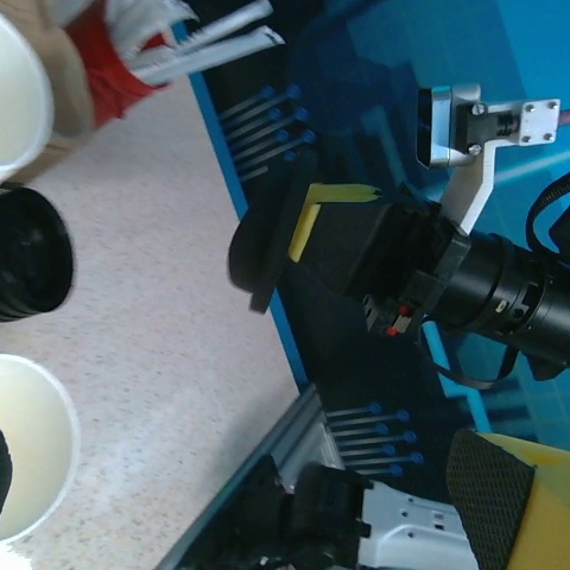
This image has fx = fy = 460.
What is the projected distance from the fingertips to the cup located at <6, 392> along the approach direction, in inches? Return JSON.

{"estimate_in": 5.1}

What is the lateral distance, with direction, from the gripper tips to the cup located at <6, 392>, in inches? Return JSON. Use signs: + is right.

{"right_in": -4.8}

